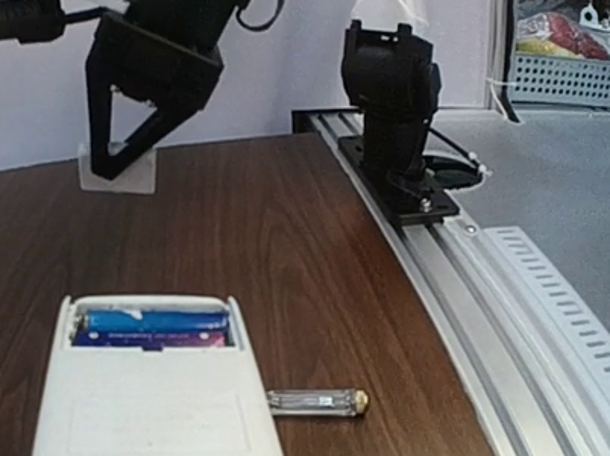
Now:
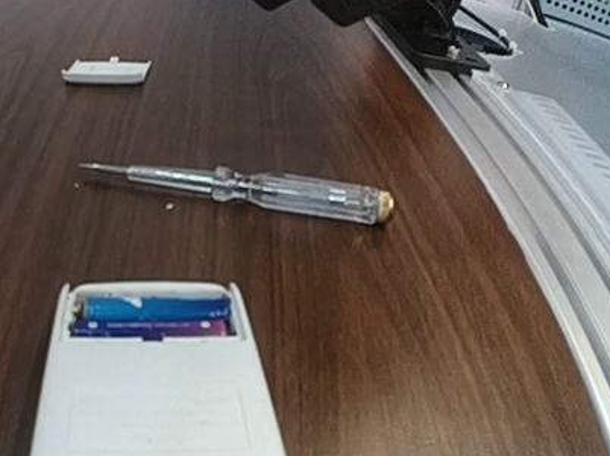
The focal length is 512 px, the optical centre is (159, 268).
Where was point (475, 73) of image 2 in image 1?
[446, 220]
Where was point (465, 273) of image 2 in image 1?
[425, 442]
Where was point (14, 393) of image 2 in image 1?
out of view
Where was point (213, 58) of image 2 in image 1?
[224, 260]
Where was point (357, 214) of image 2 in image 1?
[342, 412]
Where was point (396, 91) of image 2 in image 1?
[377, 265]
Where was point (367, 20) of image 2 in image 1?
[349, 171]
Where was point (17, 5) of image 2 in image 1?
[46, 202]
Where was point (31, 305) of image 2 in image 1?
out of view
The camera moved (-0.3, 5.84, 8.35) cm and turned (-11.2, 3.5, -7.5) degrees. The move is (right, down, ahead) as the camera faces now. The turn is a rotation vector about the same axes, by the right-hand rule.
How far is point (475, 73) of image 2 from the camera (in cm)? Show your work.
Match in image 1: (446, 220)
Lens distortion: too large to triangulate
Depth ≈ 31.9 cm
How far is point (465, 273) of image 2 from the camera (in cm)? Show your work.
Match in image 1: (425, 442)
Lens distortion: too large to triangulate
Depth ≈ 17.3 cm
